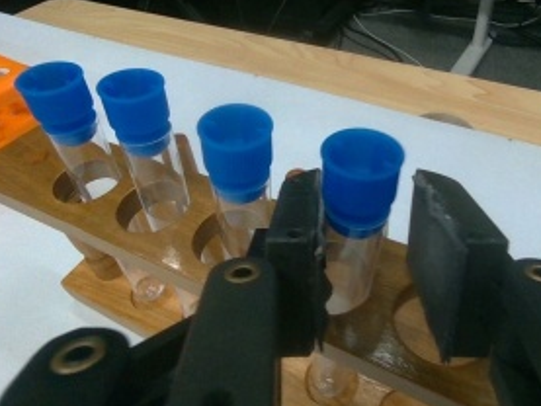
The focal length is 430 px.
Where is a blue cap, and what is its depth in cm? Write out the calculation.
Pixel: (235, 125)
Endpoints: (235, 104), (235, 202)
Size in pixels = 202 - 104 = 98 px
Actual size ≈ 2.1 cm
Distance from the camera = focal length * actual size / size in pixels = 430 * 2.1 / 98 = 9.2 cm
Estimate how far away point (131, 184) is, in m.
0.137
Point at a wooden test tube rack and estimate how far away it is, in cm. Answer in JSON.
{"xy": [20, 176], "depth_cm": 14.4}
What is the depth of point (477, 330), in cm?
7.3
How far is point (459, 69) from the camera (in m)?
1.460
